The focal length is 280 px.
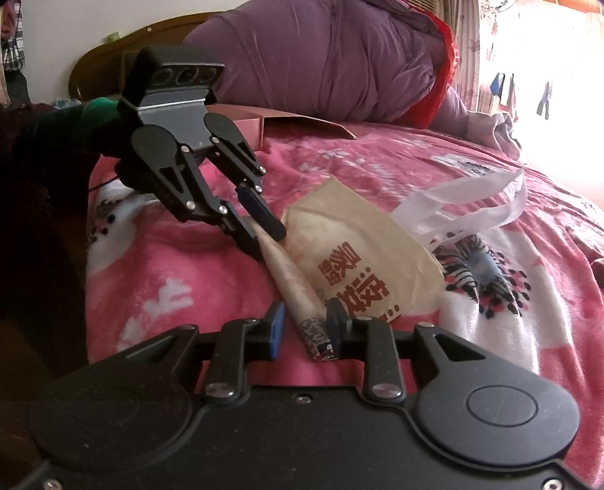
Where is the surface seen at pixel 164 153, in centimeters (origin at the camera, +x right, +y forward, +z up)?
(-10.9, 19.4, 7.0)

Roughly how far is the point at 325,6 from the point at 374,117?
0.392 metres

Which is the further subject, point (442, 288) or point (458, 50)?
point (458, 50)

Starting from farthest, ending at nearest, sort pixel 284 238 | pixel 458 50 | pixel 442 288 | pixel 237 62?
pixel 458 50 → pixel 237 62 → pixel 284 238 → pixel 442 288

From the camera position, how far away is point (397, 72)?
671 millimetres

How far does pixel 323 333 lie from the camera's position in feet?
0.487

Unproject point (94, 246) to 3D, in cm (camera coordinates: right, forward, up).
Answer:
(-20.0, 21.5, -0.3)

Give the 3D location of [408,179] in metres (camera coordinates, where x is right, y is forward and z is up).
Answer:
(0.153, 0.384, 0.093)

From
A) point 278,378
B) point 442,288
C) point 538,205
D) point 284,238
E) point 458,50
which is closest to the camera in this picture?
point 278,378

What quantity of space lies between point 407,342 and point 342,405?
0.146 feet

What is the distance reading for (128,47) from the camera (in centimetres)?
117.2

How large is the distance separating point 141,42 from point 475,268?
199.1cm

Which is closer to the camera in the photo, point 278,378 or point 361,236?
point 278,378

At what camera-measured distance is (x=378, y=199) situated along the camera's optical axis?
1.061ft

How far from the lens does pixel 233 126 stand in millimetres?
274

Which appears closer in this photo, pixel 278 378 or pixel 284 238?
pixel 278 378

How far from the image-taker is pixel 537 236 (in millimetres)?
271

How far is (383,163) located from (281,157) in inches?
6.58

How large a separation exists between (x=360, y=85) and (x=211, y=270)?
0.725 meters

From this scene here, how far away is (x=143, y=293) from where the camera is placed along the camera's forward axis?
0.170m

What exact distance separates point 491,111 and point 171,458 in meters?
3.371

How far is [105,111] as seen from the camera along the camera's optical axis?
0.218 m

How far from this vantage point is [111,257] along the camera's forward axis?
0.667ft
